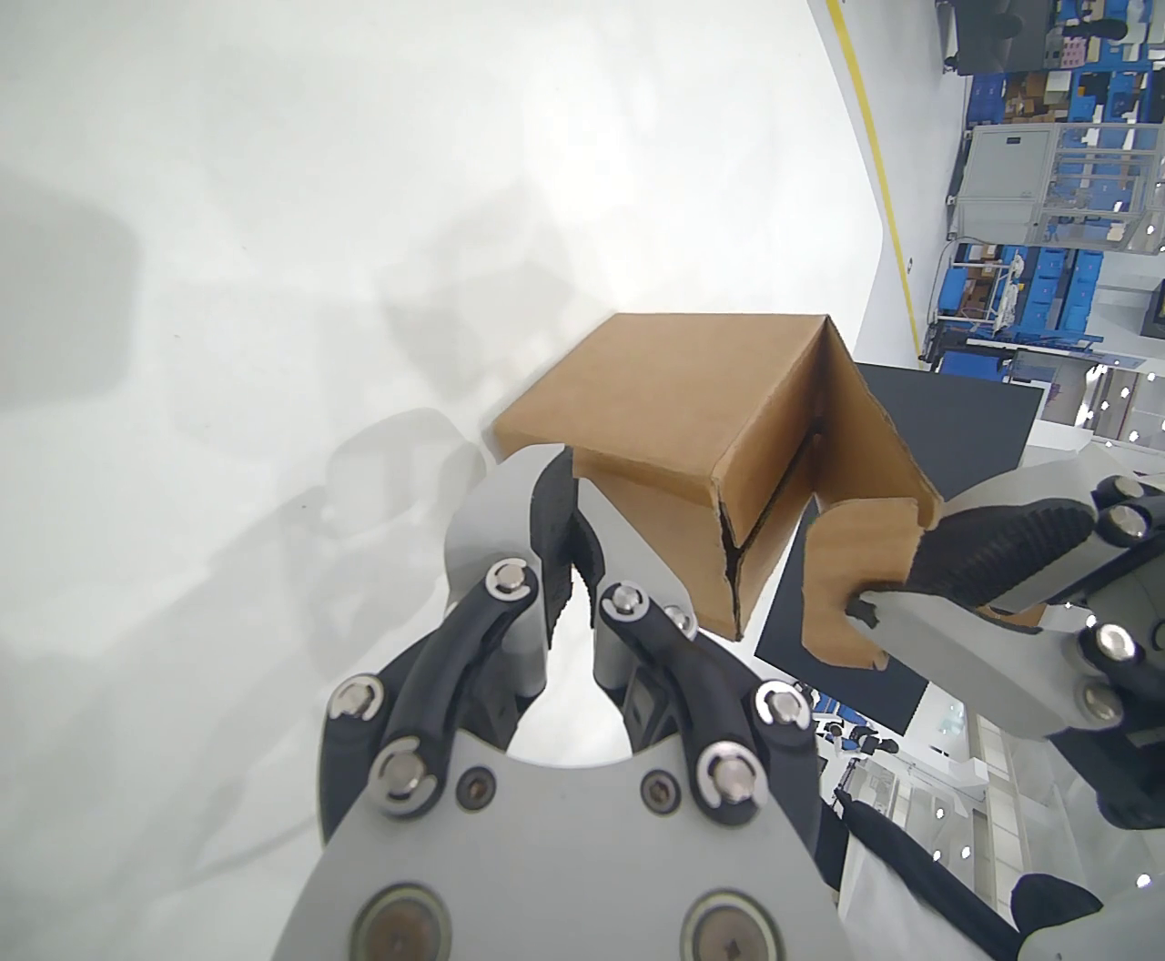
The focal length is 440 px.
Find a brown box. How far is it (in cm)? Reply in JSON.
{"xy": [710, 425], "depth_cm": 11.3}
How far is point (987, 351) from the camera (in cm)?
524.9
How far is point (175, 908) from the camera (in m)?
0.111
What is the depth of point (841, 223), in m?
0.340
